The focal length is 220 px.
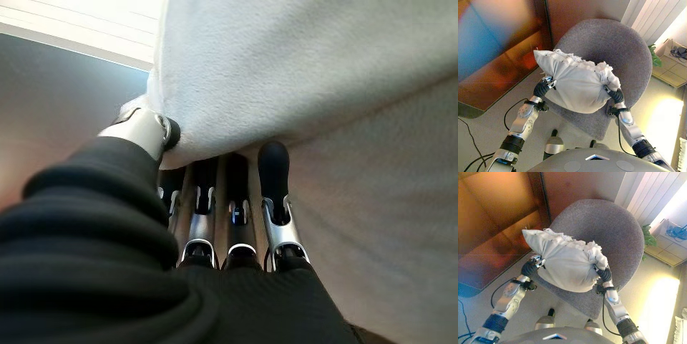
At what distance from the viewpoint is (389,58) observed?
95 mm

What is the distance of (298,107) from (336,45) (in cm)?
3.0

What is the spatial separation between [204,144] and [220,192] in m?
0.028

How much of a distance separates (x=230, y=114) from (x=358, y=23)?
2.55 inches

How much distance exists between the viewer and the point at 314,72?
0.330 feet

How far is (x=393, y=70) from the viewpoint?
9.5cm

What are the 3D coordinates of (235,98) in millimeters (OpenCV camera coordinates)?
(10, -28, 104)

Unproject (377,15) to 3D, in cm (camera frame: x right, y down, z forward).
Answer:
(6.8, -5.9, 9.5)

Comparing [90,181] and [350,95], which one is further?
[350,95]

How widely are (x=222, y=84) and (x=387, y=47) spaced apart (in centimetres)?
7.0

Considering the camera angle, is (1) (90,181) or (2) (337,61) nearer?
(1) (90,181)

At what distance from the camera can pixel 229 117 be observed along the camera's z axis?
104 millimetres

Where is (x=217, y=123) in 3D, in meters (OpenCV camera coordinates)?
(0.002, -0.017, 0.104)

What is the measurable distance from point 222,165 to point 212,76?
0.045 metres

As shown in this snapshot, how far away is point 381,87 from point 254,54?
56mm

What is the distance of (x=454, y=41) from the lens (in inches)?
3.47

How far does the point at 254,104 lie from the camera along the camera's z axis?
0.103 meters

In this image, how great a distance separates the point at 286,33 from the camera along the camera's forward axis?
0.102 metres

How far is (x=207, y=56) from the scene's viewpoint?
0.109m

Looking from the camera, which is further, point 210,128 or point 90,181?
point 210,128

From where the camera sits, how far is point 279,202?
102mm
